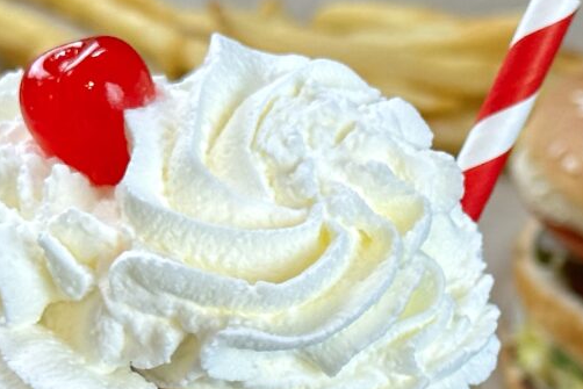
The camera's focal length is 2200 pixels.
Straight-line distance, the red and white striped straw seen at (513, 93) to the whipped cream swirl seen at (200, 260), in centimeters?
6.3
What's the actual width across the red cherry seen at (86, 103), in centimeters?
1.8
Let me know the depth of the red and white striped straw seen at (513, 93). [centimeters]
31.4
